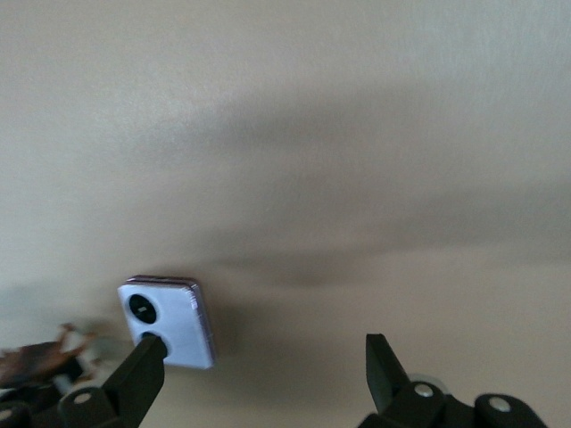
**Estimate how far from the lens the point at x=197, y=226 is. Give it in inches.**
Roughly 10.8 in.

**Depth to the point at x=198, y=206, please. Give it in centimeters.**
Its depth is about 26.7 cm.

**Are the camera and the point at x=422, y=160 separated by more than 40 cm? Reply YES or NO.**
NO.

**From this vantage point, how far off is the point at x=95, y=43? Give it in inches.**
I'd estimate 9.5 in.

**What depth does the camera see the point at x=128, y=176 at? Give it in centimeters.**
It's about 27.4 cm away.

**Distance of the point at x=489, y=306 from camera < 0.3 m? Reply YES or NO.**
YES.

